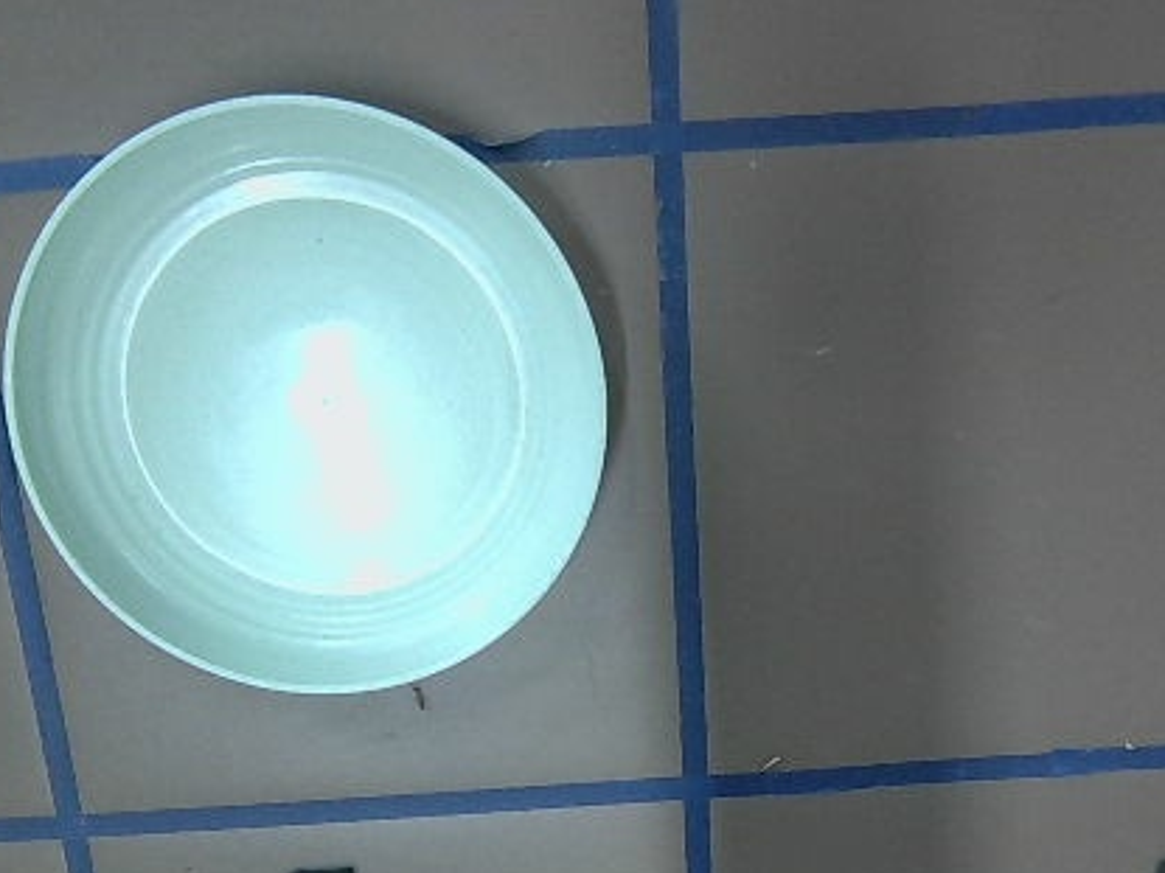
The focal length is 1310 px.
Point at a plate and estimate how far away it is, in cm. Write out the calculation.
Position in the image: (304, 377)
Edge pixels: (7, 394), (604, 394)
Size in pixels = 604 - 7 = 597 px
Physical size ~ 19.6 cm
Depth = focal length * physical size / size in pixels = 1310 * 19.6 / 597 = 43.0 cm
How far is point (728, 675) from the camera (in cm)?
49.0
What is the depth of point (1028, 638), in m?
0.490
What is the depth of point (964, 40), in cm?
43.0
